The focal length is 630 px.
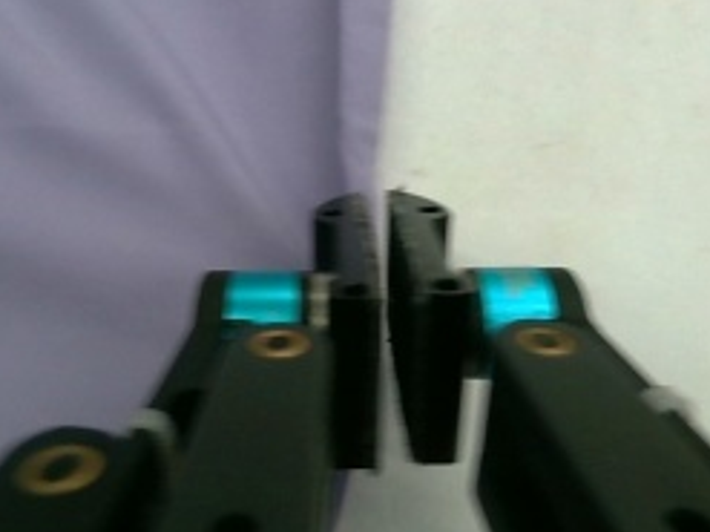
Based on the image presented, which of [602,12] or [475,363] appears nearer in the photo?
[475,363]

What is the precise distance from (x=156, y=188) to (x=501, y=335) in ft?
0.229

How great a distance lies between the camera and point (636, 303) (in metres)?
0.122

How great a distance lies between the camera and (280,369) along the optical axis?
6.7cm

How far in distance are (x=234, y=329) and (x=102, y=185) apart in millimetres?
51

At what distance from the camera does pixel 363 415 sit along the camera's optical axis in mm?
85

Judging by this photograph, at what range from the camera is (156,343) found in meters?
0.102

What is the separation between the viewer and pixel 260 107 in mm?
125

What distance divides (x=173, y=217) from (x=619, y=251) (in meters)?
0.086

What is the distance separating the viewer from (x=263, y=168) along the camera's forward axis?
0.117 metres

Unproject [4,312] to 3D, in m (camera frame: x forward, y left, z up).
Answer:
(0.105, 0.061, -0.008)

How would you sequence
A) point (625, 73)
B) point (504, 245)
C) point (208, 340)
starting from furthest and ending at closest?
point (625, 73), point (504, 245), point (208, 340)

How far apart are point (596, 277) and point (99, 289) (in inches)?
3.64

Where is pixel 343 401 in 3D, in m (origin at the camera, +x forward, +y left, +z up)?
(0.084, 0.002, -0.018)

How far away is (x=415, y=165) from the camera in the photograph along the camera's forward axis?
13.4cm

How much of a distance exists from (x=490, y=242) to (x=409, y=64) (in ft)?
0.159

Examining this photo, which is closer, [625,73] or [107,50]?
[107,50]

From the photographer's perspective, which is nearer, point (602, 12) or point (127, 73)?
point (127, 73)

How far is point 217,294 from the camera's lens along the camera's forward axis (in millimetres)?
81

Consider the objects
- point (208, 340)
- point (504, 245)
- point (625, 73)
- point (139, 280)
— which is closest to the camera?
point (208, 340)

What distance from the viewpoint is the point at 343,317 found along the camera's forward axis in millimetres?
82

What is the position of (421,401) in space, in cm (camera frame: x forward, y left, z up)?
(8.5, -0.9, -1.8)

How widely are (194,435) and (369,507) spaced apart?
0.186ft
